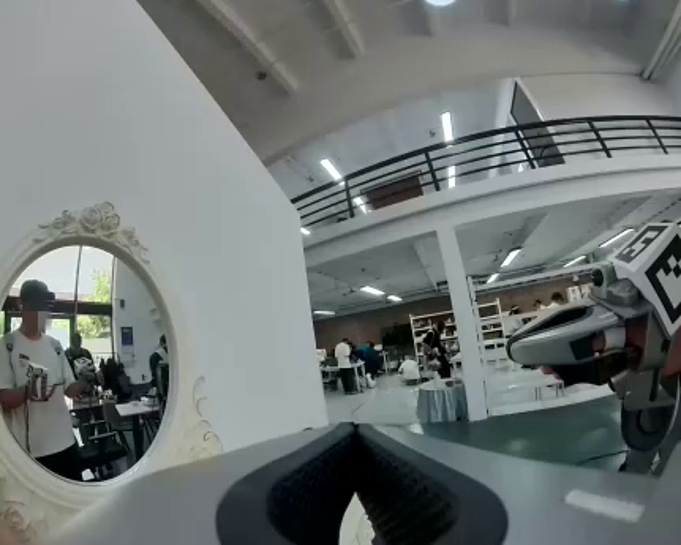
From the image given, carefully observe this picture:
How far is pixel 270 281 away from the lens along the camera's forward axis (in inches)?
41.28

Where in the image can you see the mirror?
[73, 348]

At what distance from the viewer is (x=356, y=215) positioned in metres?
3.43

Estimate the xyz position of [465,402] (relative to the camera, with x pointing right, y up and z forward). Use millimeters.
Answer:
(1458, -1465, 2288)

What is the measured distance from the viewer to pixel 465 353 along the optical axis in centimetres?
234.6

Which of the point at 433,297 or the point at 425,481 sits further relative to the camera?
the point at 433,297

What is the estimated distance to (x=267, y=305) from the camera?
0.98m

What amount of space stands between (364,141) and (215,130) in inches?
171.25

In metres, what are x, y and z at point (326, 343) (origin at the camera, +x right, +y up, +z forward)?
(-0.351, -1.700, 5.528)

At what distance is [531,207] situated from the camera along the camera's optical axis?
7.538 feet

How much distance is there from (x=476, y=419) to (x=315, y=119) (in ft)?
17.31

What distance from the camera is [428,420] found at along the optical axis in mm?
2399

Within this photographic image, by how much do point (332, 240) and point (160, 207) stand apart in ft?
9.20

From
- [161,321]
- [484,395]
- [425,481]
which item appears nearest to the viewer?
[425,481]

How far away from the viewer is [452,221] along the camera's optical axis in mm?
2659

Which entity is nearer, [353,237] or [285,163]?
[353,237]

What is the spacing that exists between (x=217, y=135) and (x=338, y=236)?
240.6cm

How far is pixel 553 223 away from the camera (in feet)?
8.85
